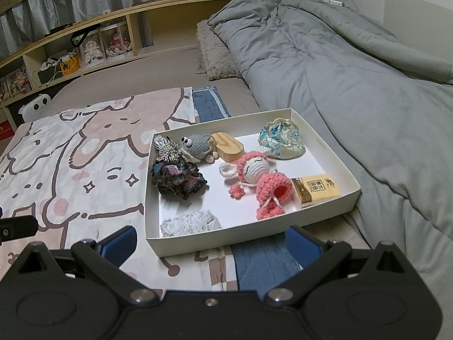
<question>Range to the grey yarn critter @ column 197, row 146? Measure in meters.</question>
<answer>Approx. 0.434 m.</answer>
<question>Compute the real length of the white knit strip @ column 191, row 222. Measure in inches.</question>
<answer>Approx. 3.1 in.</answer>
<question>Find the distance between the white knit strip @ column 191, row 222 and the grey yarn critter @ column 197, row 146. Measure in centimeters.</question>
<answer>Approx. 17.1 cm.</answer>
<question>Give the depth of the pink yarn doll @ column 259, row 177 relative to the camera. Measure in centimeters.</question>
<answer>Approx. 36.6 cm.</answer>
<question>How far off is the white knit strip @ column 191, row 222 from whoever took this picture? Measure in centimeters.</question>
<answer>Approx. 30.5 cm.</answer>
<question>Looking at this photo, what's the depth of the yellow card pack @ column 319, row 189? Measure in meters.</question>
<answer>Approx. 0.337 m.</answer>
